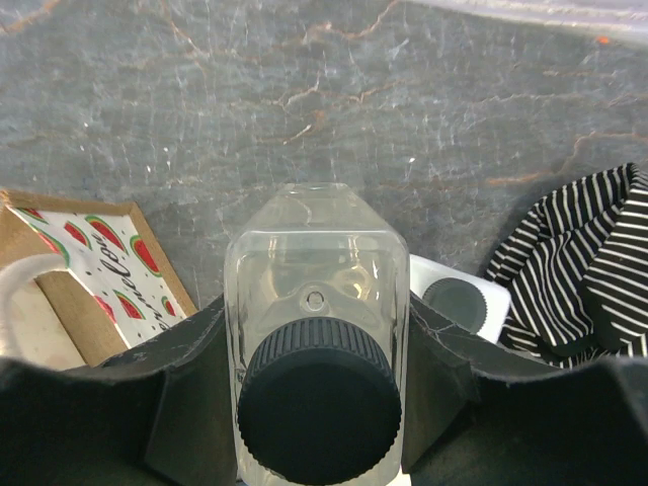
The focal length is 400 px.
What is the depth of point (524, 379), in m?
0.05
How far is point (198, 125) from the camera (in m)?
0.40
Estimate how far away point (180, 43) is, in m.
0.40
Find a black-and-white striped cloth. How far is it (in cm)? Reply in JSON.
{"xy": [572, 265], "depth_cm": 36.5}
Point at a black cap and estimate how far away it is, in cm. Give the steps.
Location: (320, 399)
Endpoints: (239, 401), (399, 401)
Span in the image = 399 − 239 = 160 px
Physical span ≈ 3.3 cm
Depth = focal length × physical span ÷ span in the image = 400 × 3.3 ÷ 160 = 8.2 cm
